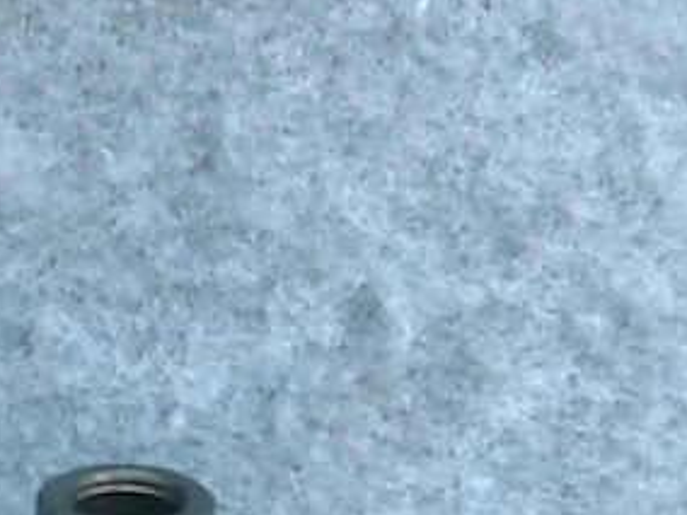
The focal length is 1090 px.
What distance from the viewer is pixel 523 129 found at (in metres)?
0.141

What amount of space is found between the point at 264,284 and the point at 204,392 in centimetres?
1.5

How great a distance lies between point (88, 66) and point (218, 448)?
0.051 meters

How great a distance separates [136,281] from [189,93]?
0.025 meters

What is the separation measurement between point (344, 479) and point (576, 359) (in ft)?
0.105

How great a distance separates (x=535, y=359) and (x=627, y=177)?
26mm

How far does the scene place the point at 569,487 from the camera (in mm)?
131

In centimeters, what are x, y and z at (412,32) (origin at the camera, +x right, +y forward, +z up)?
(0.9, 14.3, 2.8)

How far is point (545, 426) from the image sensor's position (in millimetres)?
132

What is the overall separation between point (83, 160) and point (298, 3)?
0.112 ft

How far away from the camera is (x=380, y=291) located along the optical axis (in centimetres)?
13.4

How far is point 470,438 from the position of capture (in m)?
0.131

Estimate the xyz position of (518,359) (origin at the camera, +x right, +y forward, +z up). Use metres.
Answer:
(0.021, 0.134, -0.012)

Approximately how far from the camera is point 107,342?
13.0cm

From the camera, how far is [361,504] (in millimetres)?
128

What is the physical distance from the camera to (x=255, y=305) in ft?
0.435

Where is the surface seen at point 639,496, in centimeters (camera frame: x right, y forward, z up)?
(3.5, 13.1, -2.9)

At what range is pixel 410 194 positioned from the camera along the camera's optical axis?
0.138m
